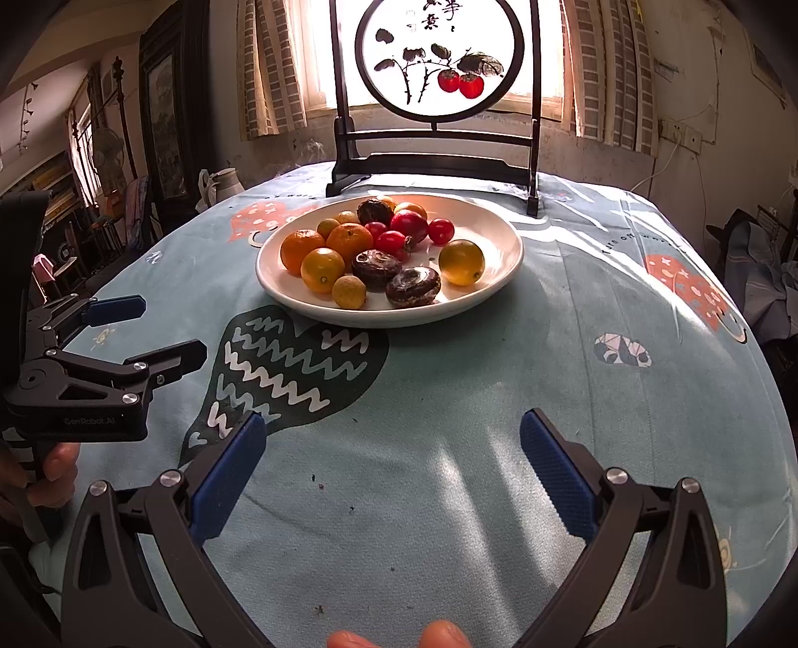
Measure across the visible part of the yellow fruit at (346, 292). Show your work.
Actual size ≈ 2.6 cm
Edges: (332, 292), (366, 292)
Apparent size = 366 − 332 = 34 px
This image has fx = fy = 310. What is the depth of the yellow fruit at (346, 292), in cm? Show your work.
Depth = focal length × actual size / apparent size = 310 × 2.6 / 34 = 23.7 cm
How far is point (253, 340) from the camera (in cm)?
23.3
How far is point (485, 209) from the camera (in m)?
0.327
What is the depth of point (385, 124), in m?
1.006
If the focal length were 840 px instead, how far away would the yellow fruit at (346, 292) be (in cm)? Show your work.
Depth = focal length × actual size / apparent size = 840 × 2.6 / 34 = 64.2 cm
